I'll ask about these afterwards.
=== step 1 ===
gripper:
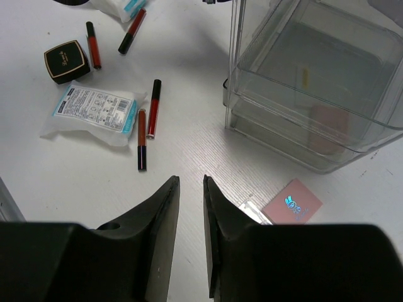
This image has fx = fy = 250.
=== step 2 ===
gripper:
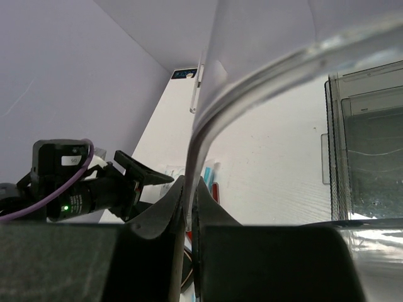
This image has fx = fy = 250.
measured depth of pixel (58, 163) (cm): 32
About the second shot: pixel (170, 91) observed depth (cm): 79
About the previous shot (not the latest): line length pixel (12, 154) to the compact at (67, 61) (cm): 18
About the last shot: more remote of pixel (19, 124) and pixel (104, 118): pixel (104, 118)
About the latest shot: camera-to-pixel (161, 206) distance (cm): 10
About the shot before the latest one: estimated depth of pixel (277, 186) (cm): 37
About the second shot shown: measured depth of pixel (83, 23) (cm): 64
